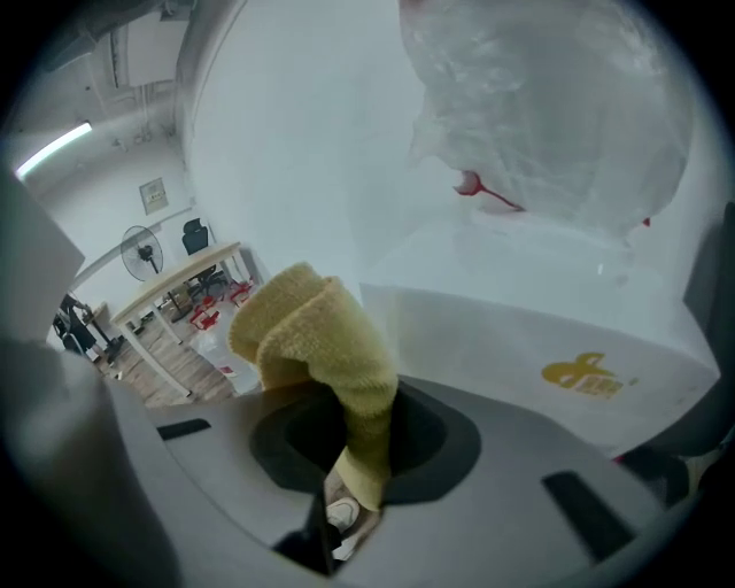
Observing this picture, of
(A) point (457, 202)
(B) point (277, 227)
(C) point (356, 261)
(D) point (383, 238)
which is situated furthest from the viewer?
(B) point (277, 227)

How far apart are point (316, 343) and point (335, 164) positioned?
45.8 centimetres

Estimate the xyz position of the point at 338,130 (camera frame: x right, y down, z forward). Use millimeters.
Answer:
(-77, -377, 320)

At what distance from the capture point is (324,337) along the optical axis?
0.07 meters

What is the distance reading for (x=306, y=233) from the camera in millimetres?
583

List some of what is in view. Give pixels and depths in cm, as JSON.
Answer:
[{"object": "cloth", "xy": [317, 334], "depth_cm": 7.0}]

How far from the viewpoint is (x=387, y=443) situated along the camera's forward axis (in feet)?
0.27

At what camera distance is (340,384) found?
0.241 ft

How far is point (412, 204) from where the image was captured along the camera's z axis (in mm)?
323

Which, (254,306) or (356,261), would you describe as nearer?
(254,306)

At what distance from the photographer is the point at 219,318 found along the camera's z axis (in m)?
0.75

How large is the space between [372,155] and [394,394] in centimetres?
41.0

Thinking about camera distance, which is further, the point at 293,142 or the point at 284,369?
the point at 293,142

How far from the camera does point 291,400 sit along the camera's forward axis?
0.222ft

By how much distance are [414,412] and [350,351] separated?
41 mm

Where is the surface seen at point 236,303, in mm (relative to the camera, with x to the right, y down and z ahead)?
(-776, 77, 855)

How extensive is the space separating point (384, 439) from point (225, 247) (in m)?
1.38

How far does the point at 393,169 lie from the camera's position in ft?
1.00
